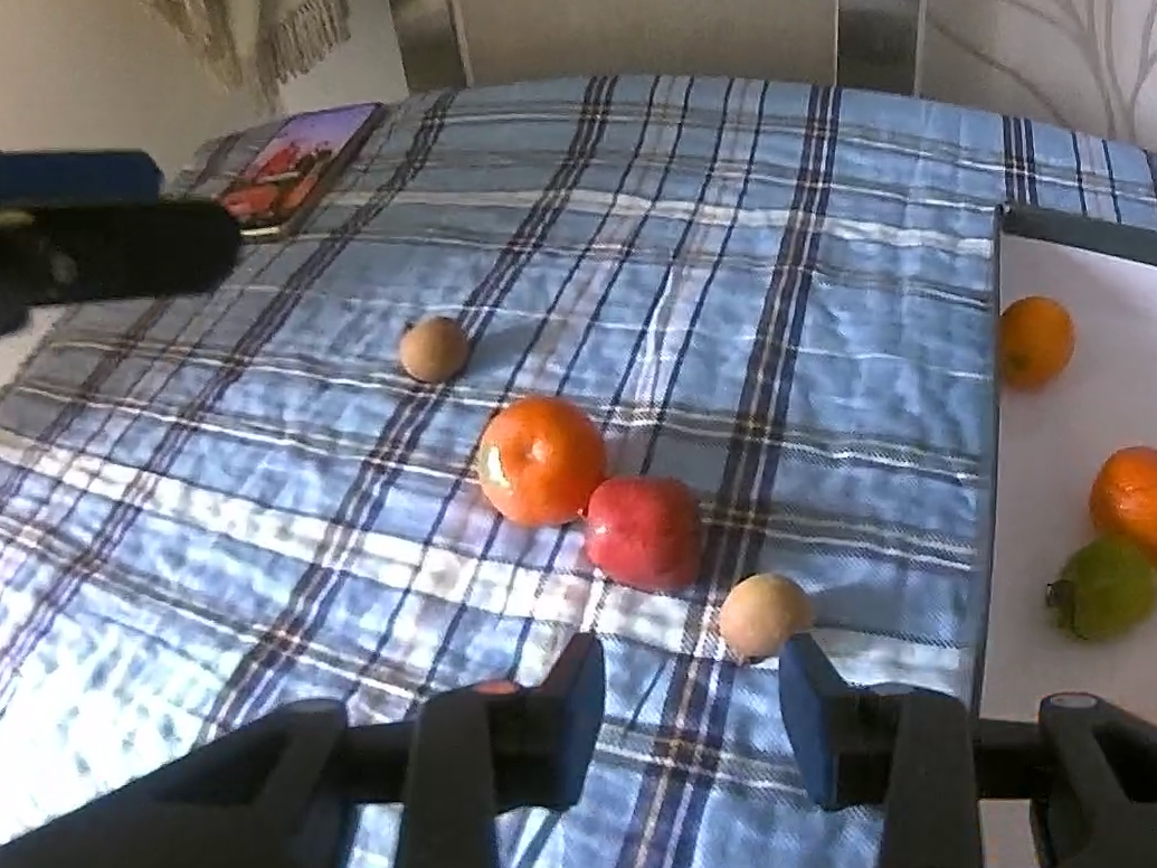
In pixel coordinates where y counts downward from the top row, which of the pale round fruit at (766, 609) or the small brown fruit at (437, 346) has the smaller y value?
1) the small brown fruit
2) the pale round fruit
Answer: 1) the small brown fruit
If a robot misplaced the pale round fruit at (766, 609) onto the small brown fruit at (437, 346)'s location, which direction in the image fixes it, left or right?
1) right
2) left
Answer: 1) right
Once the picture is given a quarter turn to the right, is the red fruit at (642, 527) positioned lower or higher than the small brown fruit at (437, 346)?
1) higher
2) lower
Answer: 2) lower
